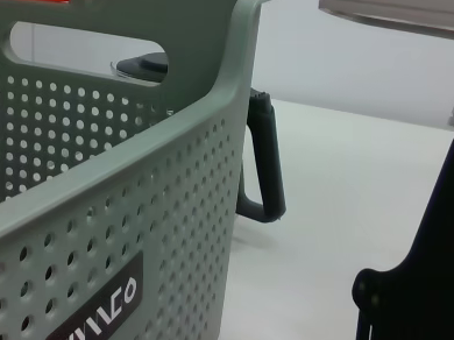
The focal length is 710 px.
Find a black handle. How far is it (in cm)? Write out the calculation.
Location: (261, 115)
Endpoints: (259, 221), (273, 108)
Apparent size = sqrt((273 - 259)^2 + (221 - 108)^2) = 114 px
Physical size ≈ 8.2 cm
Depth = focal length * physical size / apparent size = 710 * 8.2 / 114 = 51.1 cm
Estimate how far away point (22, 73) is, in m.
0.44
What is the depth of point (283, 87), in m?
0.91
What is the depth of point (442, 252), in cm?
26.2
